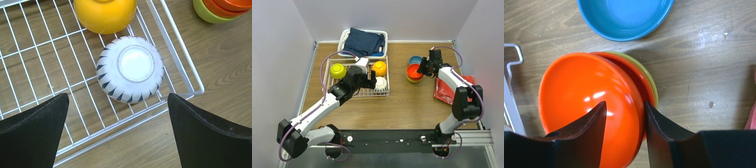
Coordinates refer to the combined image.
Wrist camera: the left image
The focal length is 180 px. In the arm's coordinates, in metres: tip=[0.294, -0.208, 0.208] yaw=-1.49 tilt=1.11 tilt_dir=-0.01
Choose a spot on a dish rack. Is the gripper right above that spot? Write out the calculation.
Dish rack: pixel (25, 55)
Where the gripper would land: (102, 108)
Error right in the picture: about -0.146 m
Error up in the picture: about 0.094 m
Picture right, in the arm's axes = (cos(yaw), sin(yaw)) = (cos(-1.49), sin(-1.49)) = (0.081, -0.997)
Picture up, in the arm's axes = (-sin(yaw), cos(yaw)) = (0.997, 0.081)
Move = error right * picture right + error up * picture up = -0.146 * (0.081, -0.997) + 0.094 * (0.997, 0.081) = (0.082, 0.153) m
New position = tip + move = (0.294, -0.208) + (0.082, 0.153) = (0.376, -0.055) m
Length of the move = sqrt(0.082^2 + 0.153^2) = 0.174 m
Lined up (within 0.02 m)? 0.174 >= 0.02, so no
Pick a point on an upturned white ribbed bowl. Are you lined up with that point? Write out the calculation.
Upturned white ribbed bowl: pixel (129, 69)
Where the gripper would land: (102, 108)
Error right in the picture: about 0.030 m
Error up in the picture: about 0.051 m
Picture right, in the arm's axes = (cos(yaw), sin(yaw)) = (cos(-1.49), sin(-1.49)) = (0.081, -0.997)
Picture up, in the arm's axes = (-sin(yaw), cos(yaw)) = (0.997, 0.081)
Move = error right * picture right + error up * picture up = 0.030 * (0.081, -0.997) + 0.051 * (0.997, 0.081) = (0.053, -0.026) m
New position = tip + move = (0.294, -0.208) + (0.053, -0.026) = (0.347, -0.234) m
Length of the move = sqrt(0.053^2 + (-0.026)^2) = 0.059 m
Lined up (within 0.02 m)? 0.059 >= 0.02, so no
